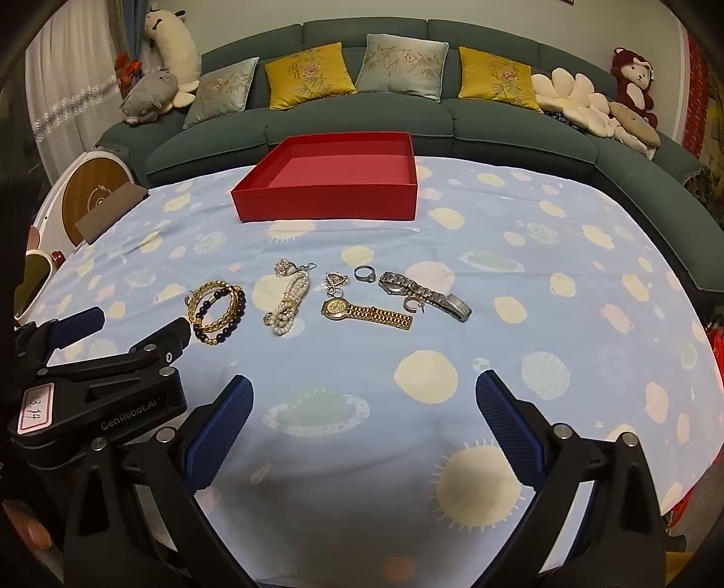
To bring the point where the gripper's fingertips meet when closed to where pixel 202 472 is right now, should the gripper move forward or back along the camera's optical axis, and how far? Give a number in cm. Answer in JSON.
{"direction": "back", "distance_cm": 7.0}

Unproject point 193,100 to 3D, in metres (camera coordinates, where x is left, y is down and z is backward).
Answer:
(0.967, -1.107, -1.090)

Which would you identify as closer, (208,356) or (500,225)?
(208,356)

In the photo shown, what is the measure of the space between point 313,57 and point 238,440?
155.3cm

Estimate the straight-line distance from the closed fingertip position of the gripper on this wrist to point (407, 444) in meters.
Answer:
0.08

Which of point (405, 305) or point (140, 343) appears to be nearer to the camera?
point (140, 343)

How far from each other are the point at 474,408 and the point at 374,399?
73 mm

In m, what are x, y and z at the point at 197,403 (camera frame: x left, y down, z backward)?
(0.134, 0.089, -0.185)

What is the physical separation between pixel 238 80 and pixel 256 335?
151.9 cm

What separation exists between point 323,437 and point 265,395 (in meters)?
0.06

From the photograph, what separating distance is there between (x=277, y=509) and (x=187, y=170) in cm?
130.5

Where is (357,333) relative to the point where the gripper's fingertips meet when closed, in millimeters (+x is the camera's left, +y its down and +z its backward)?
(5, -4, -98)

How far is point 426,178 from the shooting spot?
0.41m

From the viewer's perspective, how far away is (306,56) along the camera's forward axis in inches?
39.79

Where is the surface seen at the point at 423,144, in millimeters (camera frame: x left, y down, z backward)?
(-221, -539, -893)

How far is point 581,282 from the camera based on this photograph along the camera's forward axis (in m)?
0.25

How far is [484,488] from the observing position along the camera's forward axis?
135 millimetres

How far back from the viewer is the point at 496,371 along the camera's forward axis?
0.19 metres

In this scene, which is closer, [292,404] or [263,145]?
[292,404]

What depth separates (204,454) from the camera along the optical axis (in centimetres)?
6.3

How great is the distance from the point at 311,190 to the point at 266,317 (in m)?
0.16

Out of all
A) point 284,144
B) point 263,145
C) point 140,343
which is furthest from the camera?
point 263,145

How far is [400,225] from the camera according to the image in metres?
0.33

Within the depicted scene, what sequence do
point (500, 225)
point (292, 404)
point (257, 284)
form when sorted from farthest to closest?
point (500, 225)
point (257, 284)
point (292, 404)

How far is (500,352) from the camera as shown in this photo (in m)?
0.20

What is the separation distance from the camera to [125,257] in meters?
0.34

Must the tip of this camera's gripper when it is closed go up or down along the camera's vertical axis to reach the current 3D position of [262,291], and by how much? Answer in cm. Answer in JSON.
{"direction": "up", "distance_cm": 3.9}
